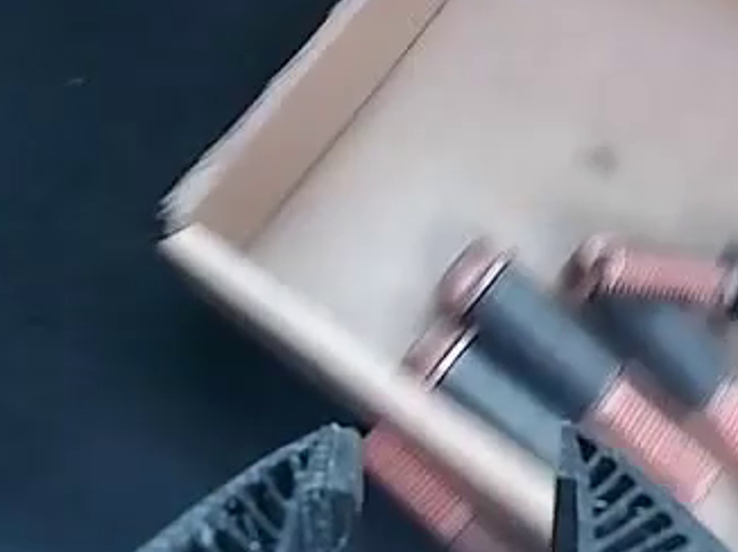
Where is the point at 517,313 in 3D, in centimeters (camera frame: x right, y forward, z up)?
(3.5, 23.8, -0.9)

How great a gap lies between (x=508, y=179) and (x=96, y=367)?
0.358ft

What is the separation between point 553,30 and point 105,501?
0.16m

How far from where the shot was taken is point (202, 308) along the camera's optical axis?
0.815 feet

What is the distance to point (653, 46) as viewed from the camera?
0.27 metres

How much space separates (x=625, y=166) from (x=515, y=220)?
0.03 m

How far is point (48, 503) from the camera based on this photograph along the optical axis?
0.767 feet

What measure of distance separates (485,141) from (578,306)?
0.05 metres

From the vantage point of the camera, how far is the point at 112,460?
0.777 ft

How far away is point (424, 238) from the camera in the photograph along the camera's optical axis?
25.2cm

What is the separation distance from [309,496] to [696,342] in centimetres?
14.7

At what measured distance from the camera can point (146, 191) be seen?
258 mm

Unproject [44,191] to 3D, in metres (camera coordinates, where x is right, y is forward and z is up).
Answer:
(-0.080, 0.258, 0.021)

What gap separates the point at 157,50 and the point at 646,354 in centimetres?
14.6

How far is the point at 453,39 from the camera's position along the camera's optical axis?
0.882 ft

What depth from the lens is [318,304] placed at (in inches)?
9.77

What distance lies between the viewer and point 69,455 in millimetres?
237

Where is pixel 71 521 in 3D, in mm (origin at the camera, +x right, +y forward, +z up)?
(-66, 233, -55)
